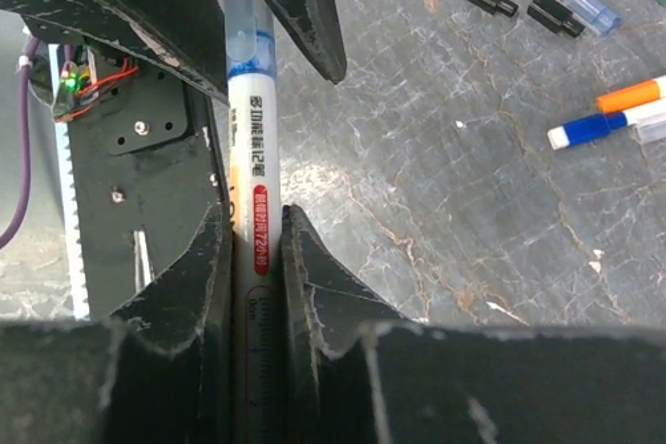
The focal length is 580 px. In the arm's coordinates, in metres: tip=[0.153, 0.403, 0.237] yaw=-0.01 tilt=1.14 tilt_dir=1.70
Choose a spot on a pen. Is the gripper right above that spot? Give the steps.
Pen: pixel (251, 138)
Where the gripper would land: (371, 260)
Offset right in the image ≈ 0.007 m (measured parallel to the ground, though from here the point appears left of the landing spot)
Offset up in the image ≈ 0.014 m
Image right, in the arm's axes = (cos(yaw), sin(yaw)) = (cos(-0.01), sin(-0.01)) = (1.000, -0.010)
Image up, in the arm's axes = (-sin(yaw), cos(yaw)) = (0.010, 1.000)
Move = offset right × image right + offset up × image up = 0.007 × (1.000, -0.010) + 0.014 × (0.010, 1.000) = (0.007, 0.014) m
Goal = tip + move = (0.153, 0.403) + (0.007, 0.014) = (0.160, 0.417) m
Length of the move = √(0.007² + 0.014²) = 0.016 m
Lined up (within 0.02 m)? 0.016 < 0.02, so yes
